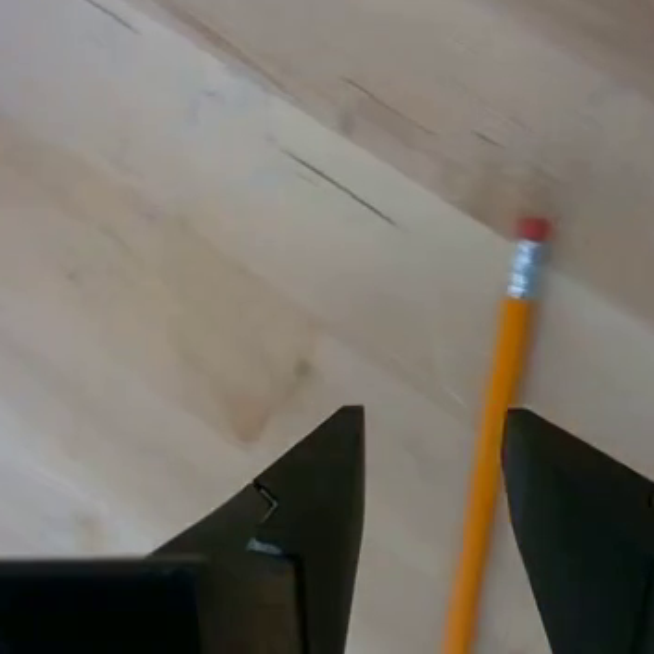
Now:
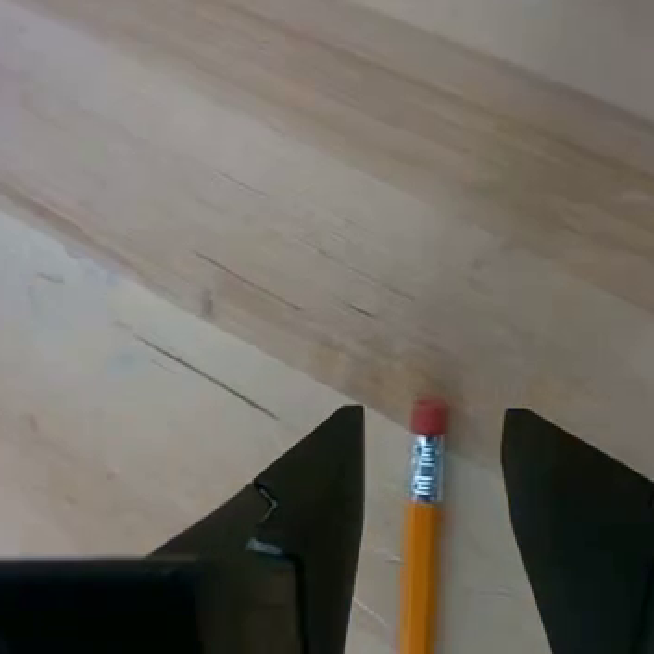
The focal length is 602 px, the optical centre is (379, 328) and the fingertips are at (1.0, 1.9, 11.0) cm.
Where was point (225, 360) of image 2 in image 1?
[359, 174]
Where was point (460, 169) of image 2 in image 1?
[587, 15]
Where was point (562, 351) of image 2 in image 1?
out of view
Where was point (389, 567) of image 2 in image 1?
[479, 358]
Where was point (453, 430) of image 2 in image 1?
[551, 245]
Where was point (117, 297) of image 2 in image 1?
[269, 114]
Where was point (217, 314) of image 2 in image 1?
[358, 133]
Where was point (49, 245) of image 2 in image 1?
[212, 64]
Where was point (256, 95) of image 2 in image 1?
out of view
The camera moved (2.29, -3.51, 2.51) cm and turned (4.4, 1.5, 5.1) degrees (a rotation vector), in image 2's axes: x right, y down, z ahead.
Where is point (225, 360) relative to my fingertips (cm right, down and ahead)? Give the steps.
Match in image 1: (359, 174)
Lens distortion: small
With the camera's turn undone = (359, 174) rotated by (-4.4, -1.5, -5.1) degrees = (332, 225)
Shift in y = 225 − 360 = -135 px
Pixels from centre = 225 − 328 = -103 px
Depth = (focal length × move down − pixels from centre × move ahead) / shift = (602 × (-3.51) − (-103) × 2.51) / (-135) = (-2113.02 − (-258.53)) / (-135) = -1854.49 / (-135) = 13.7 cm
Right of the camera = (x − centre x) × depth / focal length = (225 − 379) × 13.7 / 602 = -3.5 cm
Down from the camera = (y − centre y) × depth / focal length = (360 − 328) × 13.7 / 602 = 0.7 cm
From the fingertips = (right, down, depth) − fingertips = (-3.5, 0.7, 13.7) − (1.0, 1.9, 11.0) = (-4.5, -1.2, 2.7) cm
Would the fingertips close on that exact spot? no
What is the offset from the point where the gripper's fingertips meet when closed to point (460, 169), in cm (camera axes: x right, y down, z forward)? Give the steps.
Match in image 1: (587, 15)
Lens distortion: small
With the camera's turn undone = (587, 15) rotated by (-4.4, -1.5, -5.1) degrees = (537, 58)
Shift in y = 58 − 169 = -111 px
Pixels from centre = 58 − 328 = -270 px
Depth = (focal length × move down − pixels from centre × move ahead) / shift = (602 × (-3.51) − (-270) × 2.51) / (-111) = (-2113.02 − (-677.7)) / (-111) = -1435.32 / (-111) = 12.9 cm
Right of the camera = (x − centre x) × depth / focal length = (460 − 379) × 12.9 / 602 = 1.7 cm
Down from the camera = (y − centre y) × depth / focal length = (169 − 328) × 12.9 / 602 = -3.4 cm
From the fingertips = (right, down, depth) − fingertips = (1.7, -3.4, 12.9) − (1.0, 1.9, 11.0) = (0.7, -5.3, 1.9) cm
Would the fingertips close on that exact spot? no
